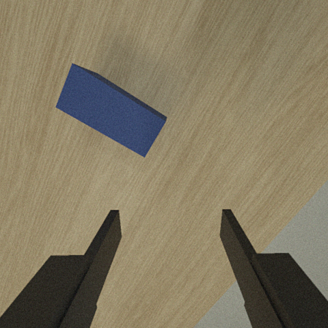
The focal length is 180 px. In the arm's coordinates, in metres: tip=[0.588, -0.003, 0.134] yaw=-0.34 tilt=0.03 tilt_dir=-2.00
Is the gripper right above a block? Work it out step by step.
Block: at (110, 110)
Spot straight below the gripper: (171, 173)
Gap right in the picture ≈ -0.049 m
Gap up in the picture ≈ 0.075 m
Picture right, in the arm's axes = (cos(yaw), sin(yaw)) = (cos(-0.34), sin(-0.34)) = (0.943, -0.333)
Picture up, in the arm's axes = (-sin(yaw), cos(yaw)) = (0.333, 0.943)
Move = gap right × picture right + gap up × picture up = -0.049 × (0.943, -0.333) + 0.075 × (0.333, 0.943) = (-0.021, 0.087) m
New position = tip + move = (0.588, -0.003) + (-0.021, 0.087) = (0.567, 0.084) m
Length of the move = √((-0.021)² + 0.087²) = 0.089 m
Lined up (within 0.02 m)? 0.089 ≥ 0.02, so no
